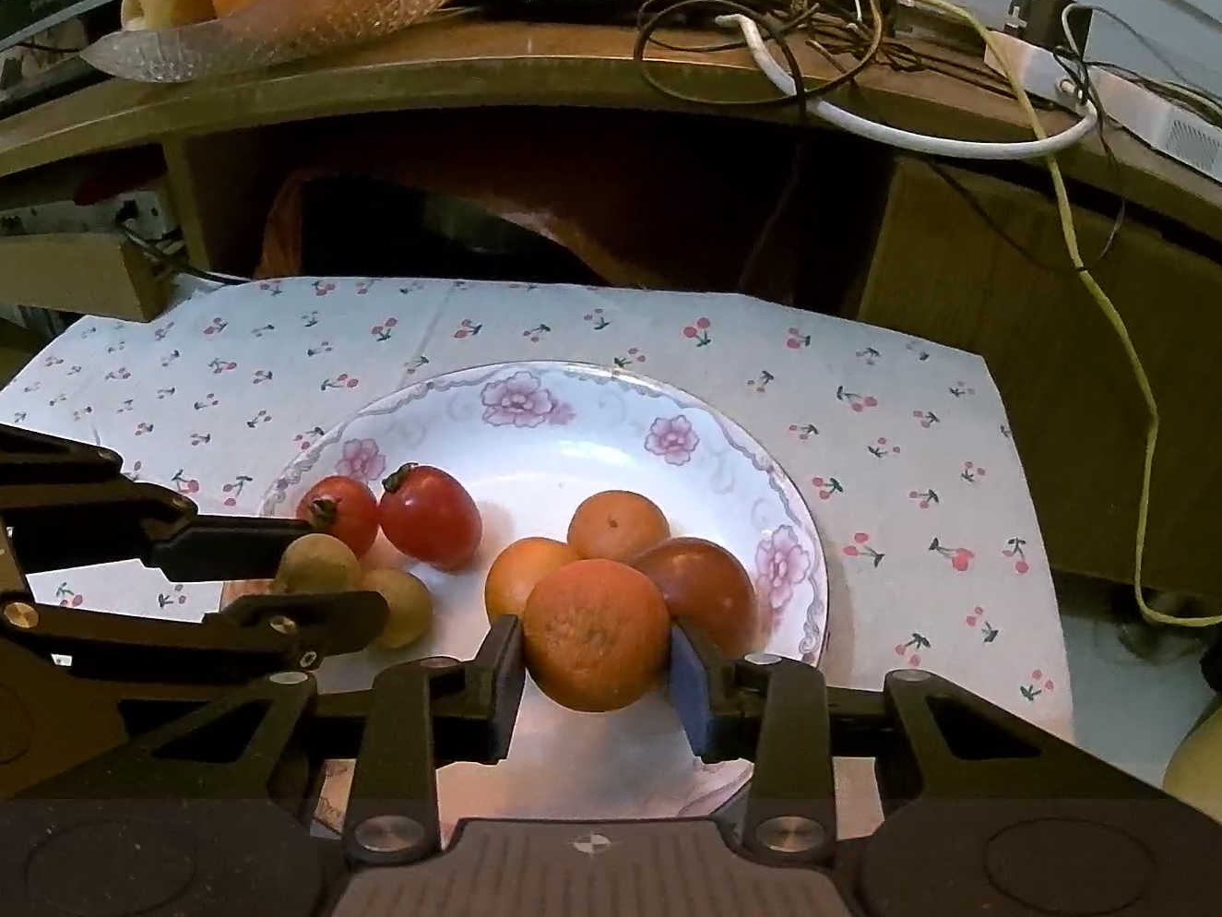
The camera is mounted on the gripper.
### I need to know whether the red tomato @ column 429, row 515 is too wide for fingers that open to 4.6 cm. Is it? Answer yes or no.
no

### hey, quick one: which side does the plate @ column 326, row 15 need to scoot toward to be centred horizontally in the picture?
right

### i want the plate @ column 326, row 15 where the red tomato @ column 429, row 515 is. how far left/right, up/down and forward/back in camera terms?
7.3 cm to the right; 22.2 cm down; 4.1 cm back

